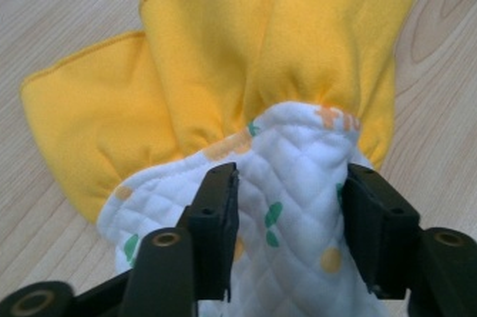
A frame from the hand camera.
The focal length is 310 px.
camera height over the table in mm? Approximately 162 millimeters.
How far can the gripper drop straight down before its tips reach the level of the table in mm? Approximately 50 millimeters.
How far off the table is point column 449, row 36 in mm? Approximately 0 millimeters.
